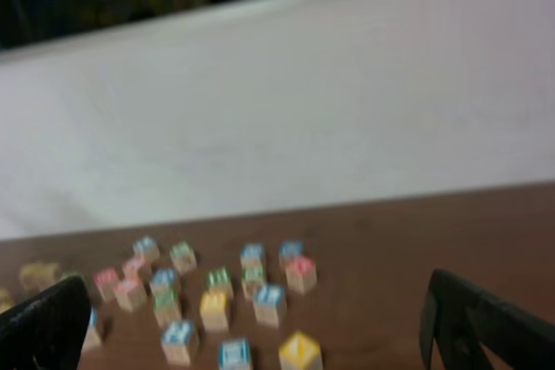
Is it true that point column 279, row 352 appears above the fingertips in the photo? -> Nope.
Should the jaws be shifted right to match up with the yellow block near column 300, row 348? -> yep
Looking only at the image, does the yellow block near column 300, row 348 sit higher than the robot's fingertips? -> Nope.
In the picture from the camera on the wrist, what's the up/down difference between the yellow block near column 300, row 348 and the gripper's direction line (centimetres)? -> Should be 20.6cm down.
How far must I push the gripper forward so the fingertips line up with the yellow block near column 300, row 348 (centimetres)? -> Around 15.3cm to go.
